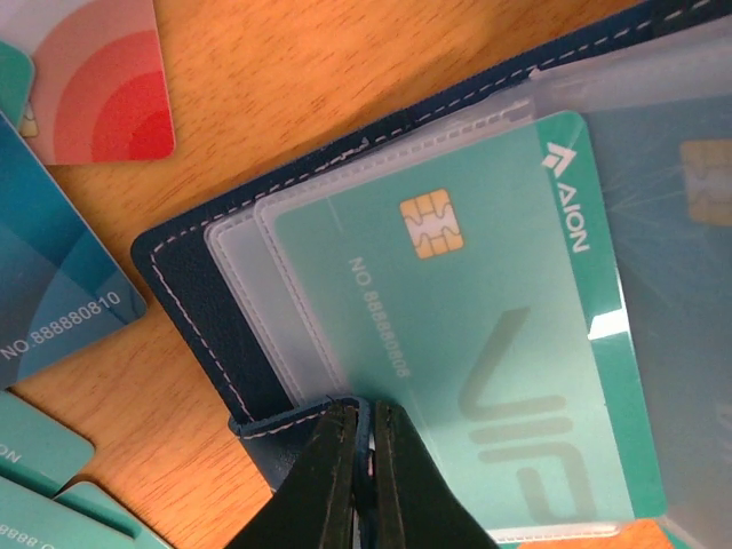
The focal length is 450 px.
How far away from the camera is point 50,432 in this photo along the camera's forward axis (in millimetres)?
97

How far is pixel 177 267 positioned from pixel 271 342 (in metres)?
0.02

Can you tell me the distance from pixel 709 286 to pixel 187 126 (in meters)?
0.09

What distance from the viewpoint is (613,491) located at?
88 mm

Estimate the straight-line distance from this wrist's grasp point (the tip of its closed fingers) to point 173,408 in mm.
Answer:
43

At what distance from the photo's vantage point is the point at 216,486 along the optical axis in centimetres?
10.7

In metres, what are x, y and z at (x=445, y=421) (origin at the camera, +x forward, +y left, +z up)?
(0.089, -0.017, -0.030)

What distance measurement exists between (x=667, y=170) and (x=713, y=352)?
0.03 meters

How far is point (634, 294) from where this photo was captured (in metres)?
0.07

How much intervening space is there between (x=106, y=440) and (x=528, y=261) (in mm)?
98

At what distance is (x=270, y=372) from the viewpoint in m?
0.09

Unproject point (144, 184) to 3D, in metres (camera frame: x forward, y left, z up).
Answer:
(0.083, 0.041, 0.016)

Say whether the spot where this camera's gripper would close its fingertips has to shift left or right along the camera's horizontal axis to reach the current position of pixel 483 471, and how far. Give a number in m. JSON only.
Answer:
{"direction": "right", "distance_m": 0.024}

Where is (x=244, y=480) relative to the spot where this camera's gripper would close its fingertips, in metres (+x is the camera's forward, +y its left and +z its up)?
(0.012, 0.029, -0.017)

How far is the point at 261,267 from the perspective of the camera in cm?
8.0

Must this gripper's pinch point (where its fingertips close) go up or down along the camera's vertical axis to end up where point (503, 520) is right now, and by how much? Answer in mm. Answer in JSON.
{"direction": "down", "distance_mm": 21}

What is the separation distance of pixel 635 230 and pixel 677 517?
0.06m

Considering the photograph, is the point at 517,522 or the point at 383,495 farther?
the point at 517,522

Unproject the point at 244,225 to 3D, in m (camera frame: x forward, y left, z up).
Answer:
(0.078, 0.021, 0.008)

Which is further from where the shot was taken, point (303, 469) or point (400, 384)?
point (400, 384)

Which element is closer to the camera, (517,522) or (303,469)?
(303,469)

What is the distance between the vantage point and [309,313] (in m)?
0.08

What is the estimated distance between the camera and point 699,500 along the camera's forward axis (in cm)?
8.5

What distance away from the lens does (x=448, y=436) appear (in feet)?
0.30
